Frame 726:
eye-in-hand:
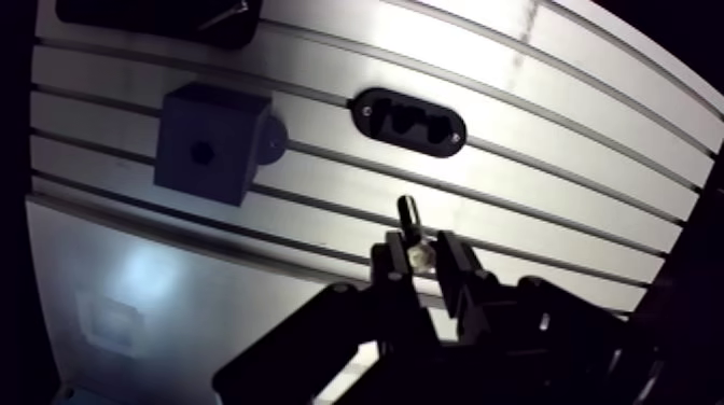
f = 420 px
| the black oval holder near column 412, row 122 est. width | 5 centimeters |
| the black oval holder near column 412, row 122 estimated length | 11 centimeters |
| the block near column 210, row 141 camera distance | 29 centimeters |
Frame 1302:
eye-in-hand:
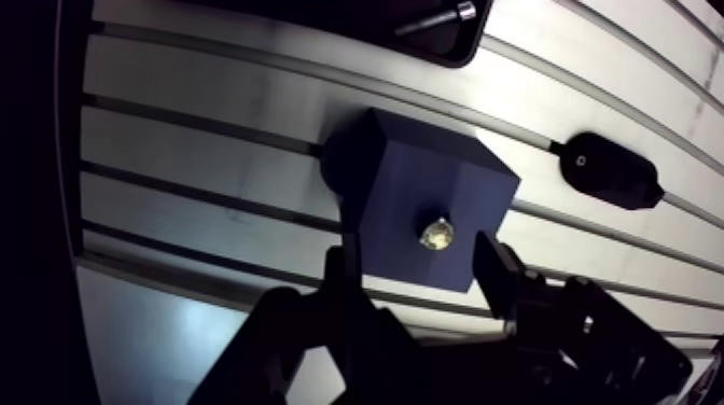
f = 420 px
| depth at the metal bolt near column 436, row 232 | 20 centimeters |
